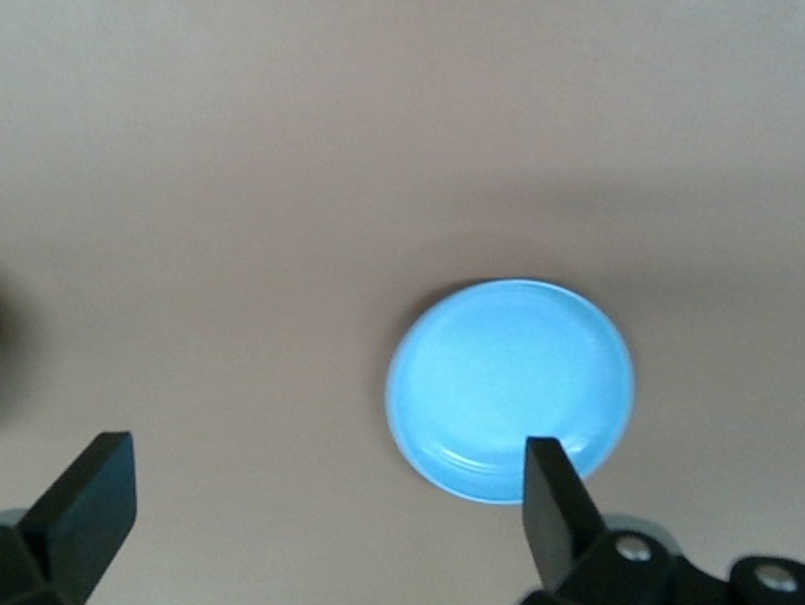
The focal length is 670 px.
Determine how far the end effector tips are from the plate near x=511, y=388. Round it. Tell me briefly.
Answer:
About 0.41 m.
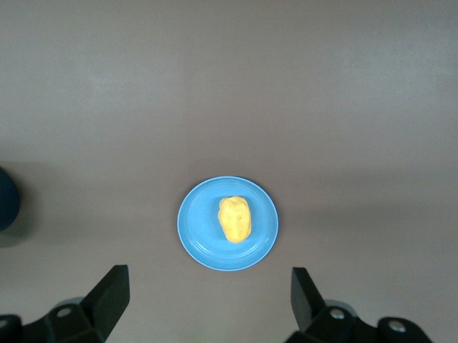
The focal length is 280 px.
Determine how far the end effector tips are from the potato. Round it. Tell me briefly.
Answer:
About 0.34 m.
